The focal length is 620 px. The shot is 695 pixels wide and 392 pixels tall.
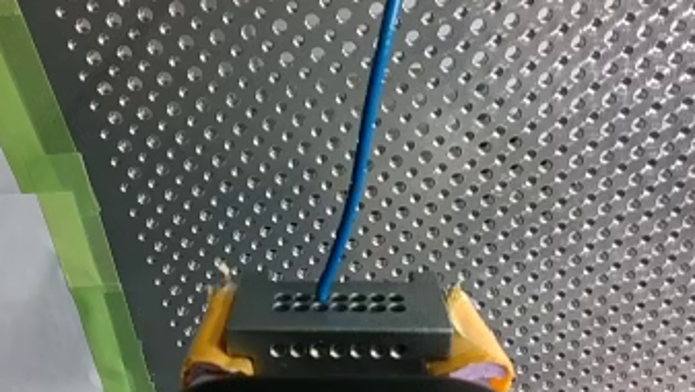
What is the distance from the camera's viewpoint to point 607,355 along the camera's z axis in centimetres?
50.7

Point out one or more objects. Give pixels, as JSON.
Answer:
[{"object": "black connector", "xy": [341, 318]}]

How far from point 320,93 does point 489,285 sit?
197 millimetres

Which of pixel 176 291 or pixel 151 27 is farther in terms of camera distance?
pixel 176 291

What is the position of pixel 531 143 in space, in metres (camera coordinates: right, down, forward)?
(0.123, -0.035, 0.424)

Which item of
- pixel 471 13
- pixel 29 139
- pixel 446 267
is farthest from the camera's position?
pixel 446 267

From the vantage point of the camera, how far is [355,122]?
0.416 m

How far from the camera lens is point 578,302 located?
0.486 metres

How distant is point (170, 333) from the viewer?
492 mm

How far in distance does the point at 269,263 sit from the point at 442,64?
0.190m

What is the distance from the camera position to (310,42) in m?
0.392

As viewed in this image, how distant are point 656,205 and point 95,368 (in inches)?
17.87

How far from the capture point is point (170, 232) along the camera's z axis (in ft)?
1.491

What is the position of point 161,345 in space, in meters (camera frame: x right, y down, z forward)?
(-0.151, 0.121, 0.497)

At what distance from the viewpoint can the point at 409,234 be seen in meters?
0.457

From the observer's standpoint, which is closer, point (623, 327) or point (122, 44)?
point (122, 44)

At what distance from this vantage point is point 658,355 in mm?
507

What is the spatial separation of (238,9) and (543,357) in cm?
35.6
